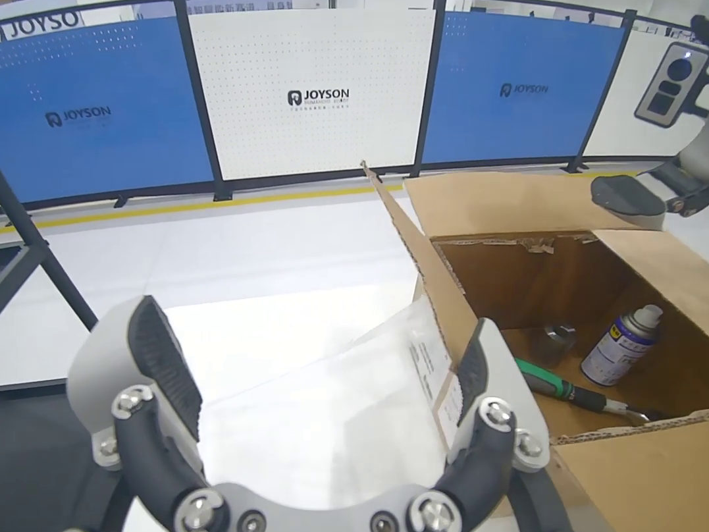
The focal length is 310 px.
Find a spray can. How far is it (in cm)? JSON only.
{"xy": [630, 334], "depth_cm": 31.9}
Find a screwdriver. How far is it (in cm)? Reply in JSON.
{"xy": [540, 380], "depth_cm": 36.0}
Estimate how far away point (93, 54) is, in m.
1.637
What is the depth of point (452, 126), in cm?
231.8
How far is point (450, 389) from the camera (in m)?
0.337
